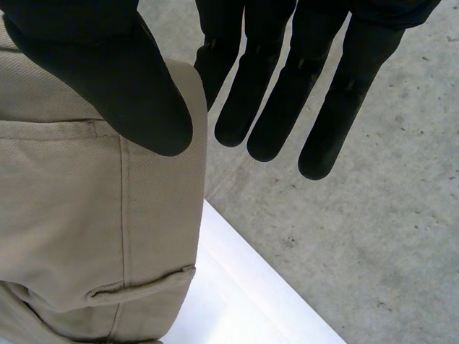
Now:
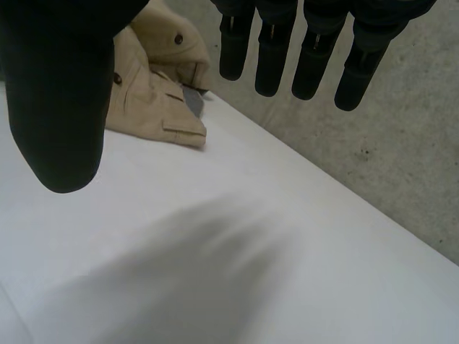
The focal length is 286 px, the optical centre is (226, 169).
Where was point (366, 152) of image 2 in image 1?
[292, 240]
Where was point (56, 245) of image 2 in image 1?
out of view
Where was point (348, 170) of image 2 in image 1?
[275, 252]
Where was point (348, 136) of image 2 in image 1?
[278, 223]
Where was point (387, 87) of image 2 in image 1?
[314, 188]
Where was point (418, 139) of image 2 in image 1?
[333, 236]
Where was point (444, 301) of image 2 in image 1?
out of view
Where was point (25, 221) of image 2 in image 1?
out of view
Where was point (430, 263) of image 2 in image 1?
out of view
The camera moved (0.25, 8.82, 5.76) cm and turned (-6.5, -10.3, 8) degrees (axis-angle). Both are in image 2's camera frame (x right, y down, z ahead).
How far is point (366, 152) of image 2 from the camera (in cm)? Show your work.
In image 1: (292, 240)
Lens distortion: small
Corrected for the turn = (292, 240) rotated by (6.5, 10.3, -8) degrees = (355, 196)
Disparity in y = 196 - 152 = 44 px
Pixels from centre = 196 - 169 = 27 px
Depth = (focal length * move down - pixels from centre * move ahead) / disparity = (286 * 8.82 - 27 * 5.76) / 44 = (2522.52 - 155.52) / 44 = 2367 / 44 = 53.8 cm
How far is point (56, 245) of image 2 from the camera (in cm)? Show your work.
In image 1: out of view, so can't triangulate
Depth by eye ~ 24.8 cm
